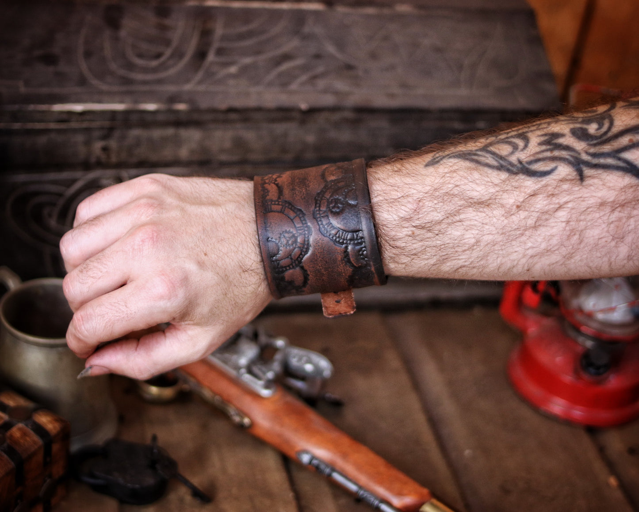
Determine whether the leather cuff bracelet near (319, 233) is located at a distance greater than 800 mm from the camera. no
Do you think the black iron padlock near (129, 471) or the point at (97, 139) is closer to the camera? black iron padlock near (129, 471)
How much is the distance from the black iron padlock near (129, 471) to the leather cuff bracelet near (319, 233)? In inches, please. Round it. 7
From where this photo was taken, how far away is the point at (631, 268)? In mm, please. 422
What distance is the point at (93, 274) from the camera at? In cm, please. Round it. 40
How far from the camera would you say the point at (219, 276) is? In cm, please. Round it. 41
